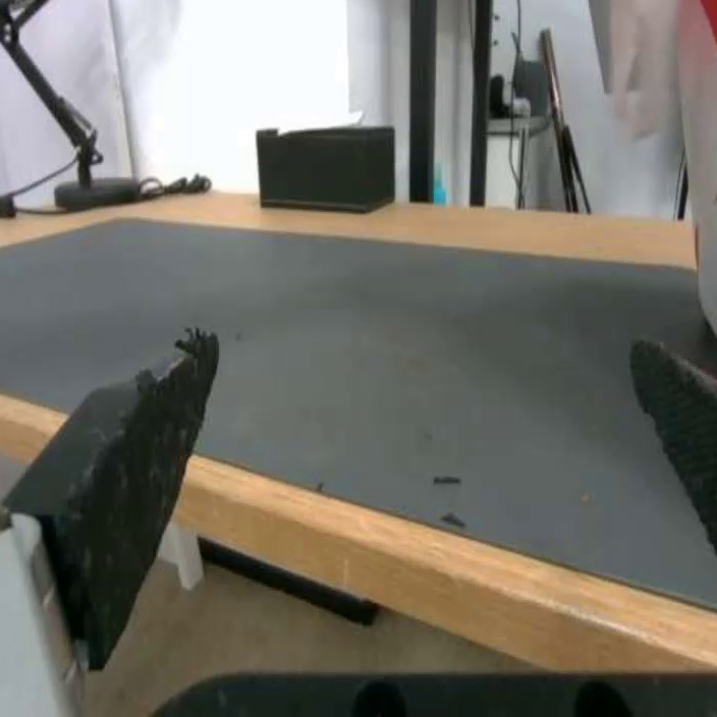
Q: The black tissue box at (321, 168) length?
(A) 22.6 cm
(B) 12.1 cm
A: (A) 22.6 cm
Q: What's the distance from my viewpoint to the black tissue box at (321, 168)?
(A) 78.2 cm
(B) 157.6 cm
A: (A) 78.2 cm
